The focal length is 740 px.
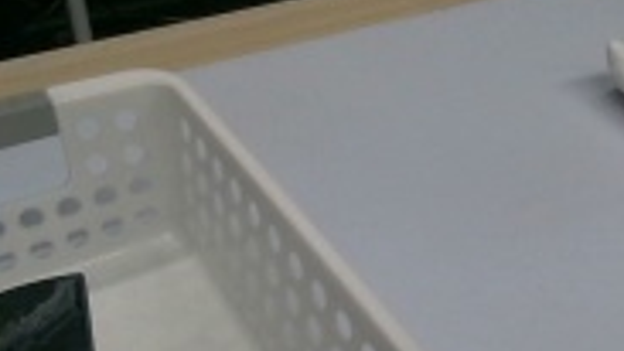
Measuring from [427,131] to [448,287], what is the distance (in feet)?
0.38

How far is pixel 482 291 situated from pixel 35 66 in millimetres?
326

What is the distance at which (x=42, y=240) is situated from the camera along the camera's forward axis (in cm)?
29.6

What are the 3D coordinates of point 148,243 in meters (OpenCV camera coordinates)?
(-0.067, 0.029, 0.318)

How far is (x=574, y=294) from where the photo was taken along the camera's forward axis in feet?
0.99

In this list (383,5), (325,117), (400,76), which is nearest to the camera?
(325,117)

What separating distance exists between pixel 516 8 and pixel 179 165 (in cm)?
31.4

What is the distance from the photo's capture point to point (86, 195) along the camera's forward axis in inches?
11.69

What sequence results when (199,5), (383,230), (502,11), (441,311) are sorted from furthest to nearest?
1. (199,5)
2. (502,11)
3. (383,230)
4. (441,311)

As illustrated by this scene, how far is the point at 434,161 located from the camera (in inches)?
14.85

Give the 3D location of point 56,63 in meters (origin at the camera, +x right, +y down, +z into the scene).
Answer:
(-0.158, -0.069, 0.493)

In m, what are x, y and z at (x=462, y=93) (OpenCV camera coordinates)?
(0.088, -0.047, 0.431)

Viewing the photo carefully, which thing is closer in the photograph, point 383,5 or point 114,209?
point 114,209

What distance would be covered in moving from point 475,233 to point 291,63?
175mm

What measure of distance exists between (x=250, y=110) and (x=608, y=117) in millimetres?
202

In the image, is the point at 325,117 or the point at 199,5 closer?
the point at 325,117

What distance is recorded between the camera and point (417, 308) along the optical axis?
0.30 meters

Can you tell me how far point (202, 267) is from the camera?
30.8cm

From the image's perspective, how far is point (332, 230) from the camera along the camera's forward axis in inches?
13.26

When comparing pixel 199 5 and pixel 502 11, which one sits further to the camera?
pixel 199 5

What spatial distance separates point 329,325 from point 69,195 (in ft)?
0.42

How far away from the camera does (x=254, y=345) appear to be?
10.83 inches

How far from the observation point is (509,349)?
28.0 centimetres
